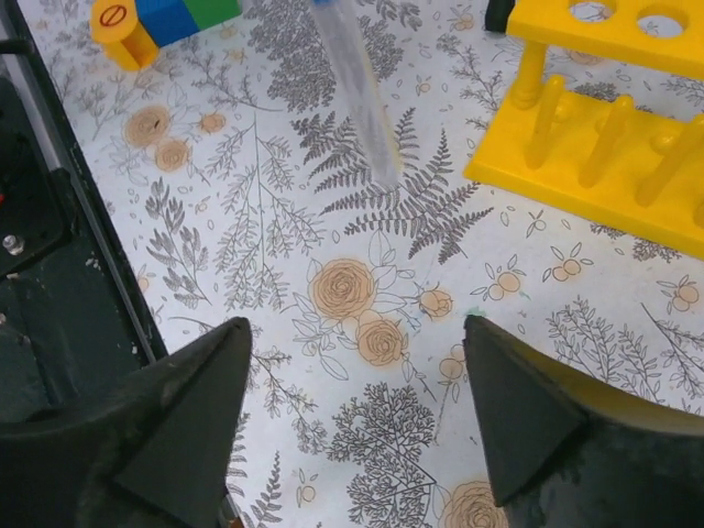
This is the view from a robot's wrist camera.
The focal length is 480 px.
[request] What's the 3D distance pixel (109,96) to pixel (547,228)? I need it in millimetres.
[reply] 357 millimetres
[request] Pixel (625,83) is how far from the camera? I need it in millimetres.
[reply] 310 millimetres
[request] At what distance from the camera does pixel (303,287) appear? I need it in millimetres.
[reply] 297 millimetres
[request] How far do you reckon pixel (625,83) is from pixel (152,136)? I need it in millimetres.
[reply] 341 millimetres
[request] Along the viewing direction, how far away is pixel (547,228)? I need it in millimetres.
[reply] 282 millimetres
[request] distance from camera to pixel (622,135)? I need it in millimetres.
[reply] 281 millimetres
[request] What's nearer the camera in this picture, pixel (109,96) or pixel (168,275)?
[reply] pixel (168,275)
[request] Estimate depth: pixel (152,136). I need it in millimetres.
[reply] 369 millimetres
